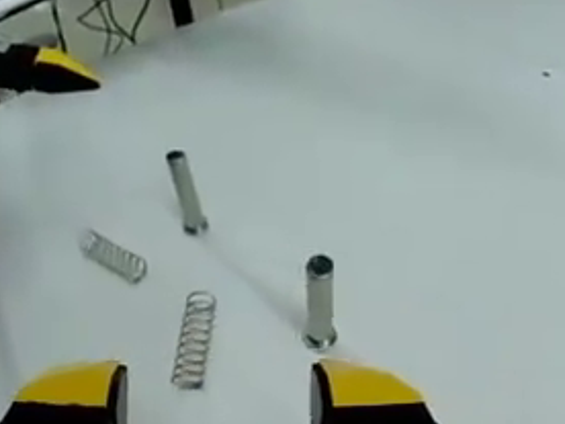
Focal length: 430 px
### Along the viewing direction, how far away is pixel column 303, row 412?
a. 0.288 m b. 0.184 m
b

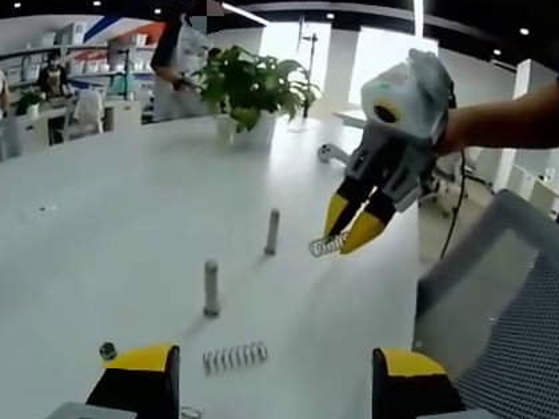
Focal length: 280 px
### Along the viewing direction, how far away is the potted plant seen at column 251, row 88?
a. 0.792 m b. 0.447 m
a

